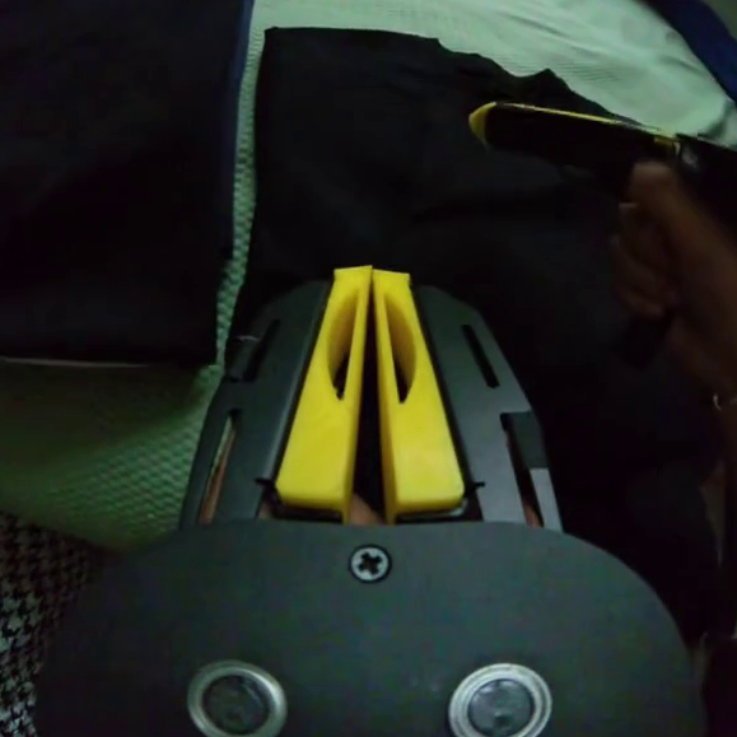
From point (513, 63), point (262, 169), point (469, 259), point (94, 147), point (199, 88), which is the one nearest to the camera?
point (94, 147)

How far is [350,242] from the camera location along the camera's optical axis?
334 millimetres

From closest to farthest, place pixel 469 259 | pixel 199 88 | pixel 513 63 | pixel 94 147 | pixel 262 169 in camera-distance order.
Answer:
pixel 94 147 < pixel 199 88 < pixel 262 169 < pixel 469 259 < pixel 513 63

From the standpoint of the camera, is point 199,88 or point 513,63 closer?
point 199,88

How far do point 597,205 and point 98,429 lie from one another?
65.0 centimetres

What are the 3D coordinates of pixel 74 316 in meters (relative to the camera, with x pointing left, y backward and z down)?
(0.213, -0.208, -0.026)

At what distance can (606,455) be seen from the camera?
1.224 ft

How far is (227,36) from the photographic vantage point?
9.20 inches

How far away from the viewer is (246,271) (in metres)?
0.309

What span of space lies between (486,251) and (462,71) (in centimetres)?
28.5

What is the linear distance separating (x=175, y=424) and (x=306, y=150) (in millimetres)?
294

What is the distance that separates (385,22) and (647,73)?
861mm

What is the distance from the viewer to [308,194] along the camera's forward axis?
0.322m

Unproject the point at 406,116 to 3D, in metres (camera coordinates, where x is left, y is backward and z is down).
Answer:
(-0.045, -0.355, -0.297)

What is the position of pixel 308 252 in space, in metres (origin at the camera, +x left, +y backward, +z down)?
(0.057, -0.322, -0.108)

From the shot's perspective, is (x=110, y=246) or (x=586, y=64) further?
(x=586, y=64)

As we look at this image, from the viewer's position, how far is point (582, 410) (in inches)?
14.45

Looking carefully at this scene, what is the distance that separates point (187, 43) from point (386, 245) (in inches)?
11.23

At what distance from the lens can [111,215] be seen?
0.691ft

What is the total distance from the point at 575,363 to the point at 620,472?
160mm

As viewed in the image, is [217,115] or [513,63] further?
[513,63]

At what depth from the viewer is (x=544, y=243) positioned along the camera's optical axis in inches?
15.02

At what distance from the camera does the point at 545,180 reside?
38.6 centimetres
